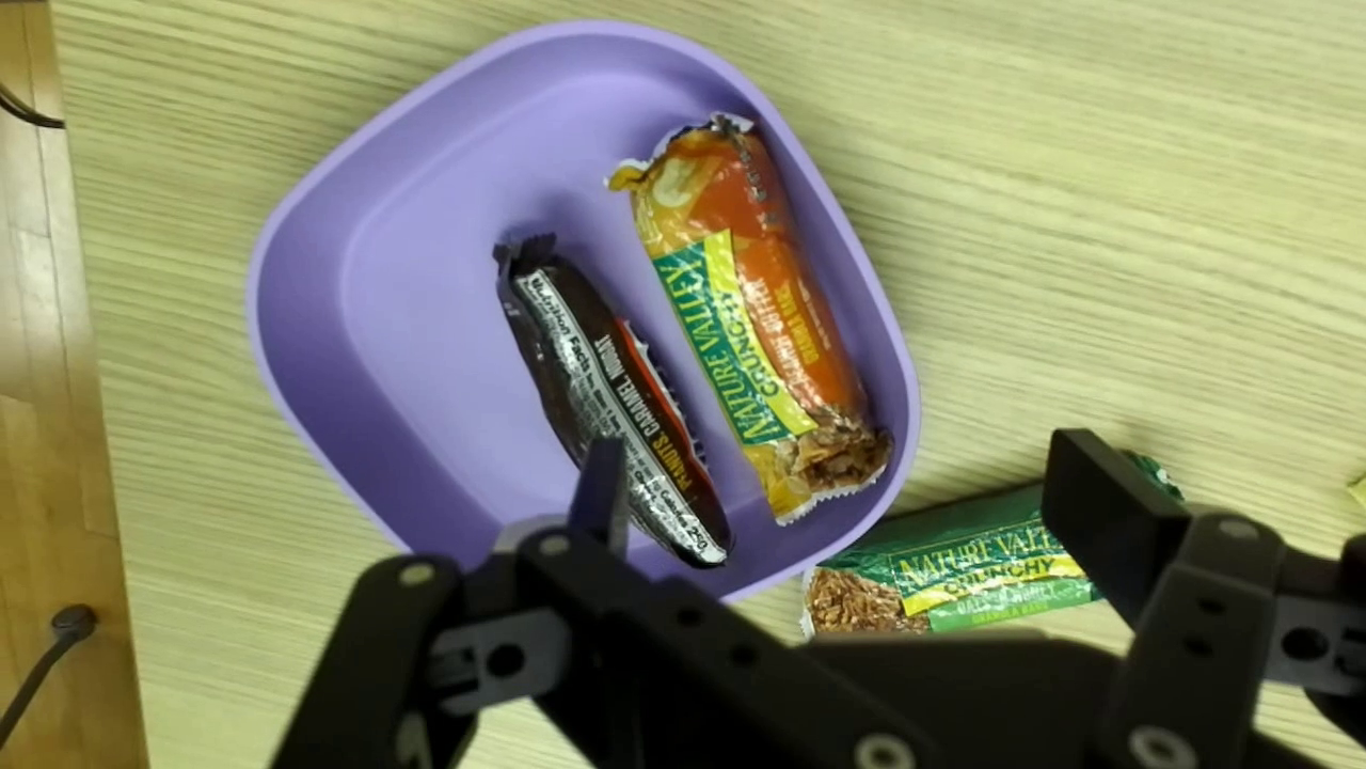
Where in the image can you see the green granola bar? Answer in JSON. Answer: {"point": [982, 567]}
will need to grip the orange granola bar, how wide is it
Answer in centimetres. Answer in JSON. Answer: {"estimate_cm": 4.0}
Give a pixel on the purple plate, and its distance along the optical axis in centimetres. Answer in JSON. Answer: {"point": [406, 322], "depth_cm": 26.4}
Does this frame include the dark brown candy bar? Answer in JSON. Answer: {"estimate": true}
